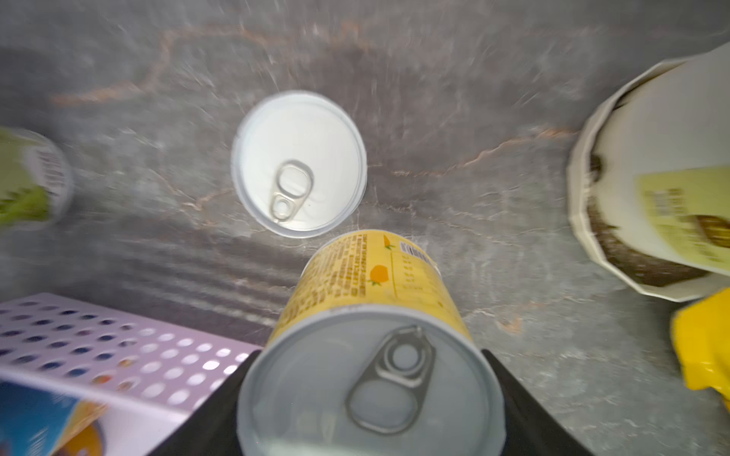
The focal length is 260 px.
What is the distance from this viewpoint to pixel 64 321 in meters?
0.182

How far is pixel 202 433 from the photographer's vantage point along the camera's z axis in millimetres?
61

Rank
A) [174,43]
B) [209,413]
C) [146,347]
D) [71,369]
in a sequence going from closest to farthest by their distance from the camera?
[209,413] < [71,369] < [146,347] < [174,43]

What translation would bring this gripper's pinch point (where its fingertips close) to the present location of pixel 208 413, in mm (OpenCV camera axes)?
(-41, -5, -30)

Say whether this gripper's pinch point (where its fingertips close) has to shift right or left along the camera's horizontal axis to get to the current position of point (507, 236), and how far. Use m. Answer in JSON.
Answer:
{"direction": "right", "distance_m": 0.114}

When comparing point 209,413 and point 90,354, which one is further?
point 90,354

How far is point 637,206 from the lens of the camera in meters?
0.166

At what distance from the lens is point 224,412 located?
0.068 m

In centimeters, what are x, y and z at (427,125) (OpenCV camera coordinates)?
(4.8, -7.1, 20.3)

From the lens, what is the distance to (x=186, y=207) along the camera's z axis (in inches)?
8.18

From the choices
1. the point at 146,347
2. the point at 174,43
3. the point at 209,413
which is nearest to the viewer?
the point at 209,413

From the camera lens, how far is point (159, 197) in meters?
0.207

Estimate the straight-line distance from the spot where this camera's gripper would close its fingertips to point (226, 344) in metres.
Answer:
0.162

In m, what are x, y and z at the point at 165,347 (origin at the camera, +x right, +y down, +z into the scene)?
(-0.144, 0.084, 0.182)

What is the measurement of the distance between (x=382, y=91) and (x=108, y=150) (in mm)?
224

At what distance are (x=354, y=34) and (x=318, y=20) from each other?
0.029 metres

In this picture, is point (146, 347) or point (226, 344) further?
point (226, 344)

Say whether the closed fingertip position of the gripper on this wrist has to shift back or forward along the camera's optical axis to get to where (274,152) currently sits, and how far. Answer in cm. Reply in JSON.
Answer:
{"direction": "forward", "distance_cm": 5.1}

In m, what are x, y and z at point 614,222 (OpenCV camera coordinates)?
(0.183, 0.001, 0.189)

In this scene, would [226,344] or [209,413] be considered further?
[226,344]

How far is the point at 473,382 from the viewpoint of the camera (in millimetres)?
63

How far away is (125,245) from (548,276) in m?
0.349

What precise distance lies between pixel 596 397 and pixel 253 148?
325 millimetres

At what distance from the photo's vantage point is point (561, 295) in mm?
212

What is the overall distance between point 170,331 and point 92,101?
180mm

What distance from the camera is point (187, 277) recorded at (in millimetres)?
212

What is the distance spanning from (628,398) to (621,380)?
16mm
